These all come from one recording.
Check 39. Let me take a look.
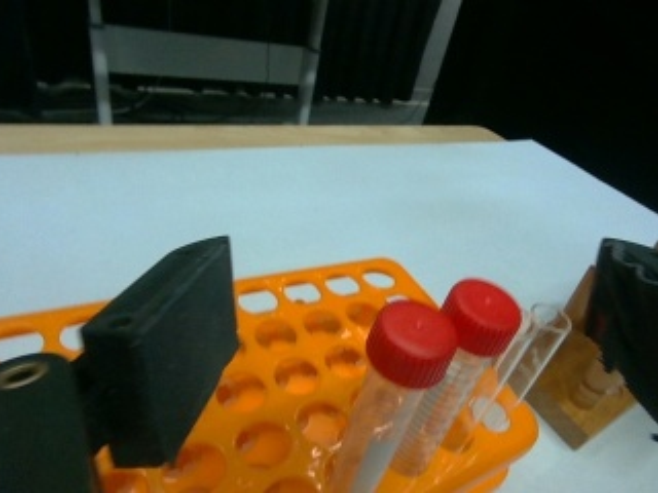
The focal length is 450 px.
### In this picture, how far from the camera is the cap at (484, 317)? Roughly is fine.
113mm

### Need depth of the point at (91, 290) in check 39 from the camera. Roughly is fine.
259mm

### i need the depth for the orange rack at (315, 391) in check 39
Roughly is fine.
175mm

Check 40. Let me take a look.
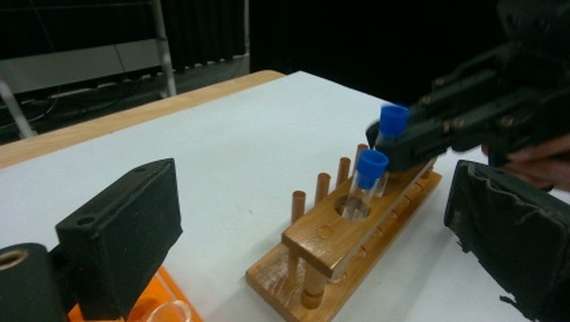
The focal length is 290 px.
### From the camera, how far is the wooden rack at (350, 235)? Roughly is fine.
165mm

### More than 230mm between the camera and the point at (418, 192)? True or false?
true

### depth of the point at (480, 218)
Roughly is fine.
75mm

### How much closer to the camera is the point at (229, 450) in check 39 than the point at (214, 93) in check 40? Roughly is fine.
419mm

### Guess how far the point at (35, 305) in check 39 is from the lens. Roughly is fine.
244mm

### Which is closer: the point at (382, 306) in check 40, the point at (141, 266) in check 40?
the point at (141, 266) in check 40

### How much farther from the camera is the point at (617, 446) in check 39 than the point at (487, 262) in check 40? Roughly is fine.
160mm

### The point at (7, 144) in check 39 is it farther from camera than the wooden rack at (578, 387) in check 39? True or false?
true

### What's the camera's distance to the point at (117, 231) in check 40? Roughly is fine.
63mm

